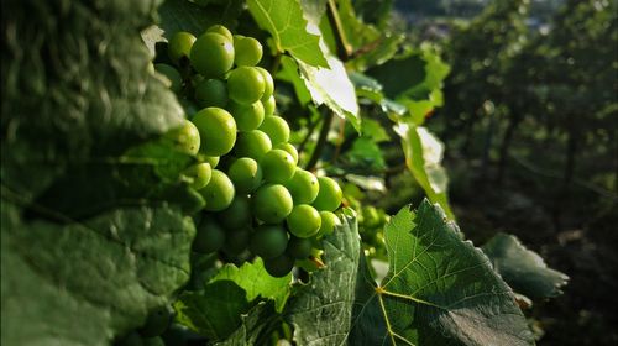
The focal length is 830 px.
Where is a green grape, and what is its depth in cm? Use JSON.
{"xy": [215, 130], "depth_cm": 29.2}
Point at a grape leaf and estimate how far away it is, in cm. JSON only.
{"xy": [229, 299], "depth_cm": 36.2}
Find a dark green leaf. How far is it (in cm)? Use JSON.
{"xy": [523, 267], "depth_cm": 45.1}
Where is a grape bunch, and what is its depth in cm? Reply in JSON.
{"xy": [244, 153], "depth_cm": 32.0}
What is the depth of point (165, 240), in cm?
25.2
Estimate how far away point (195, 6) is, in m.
0.34
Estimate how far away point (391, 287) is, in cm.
35.1
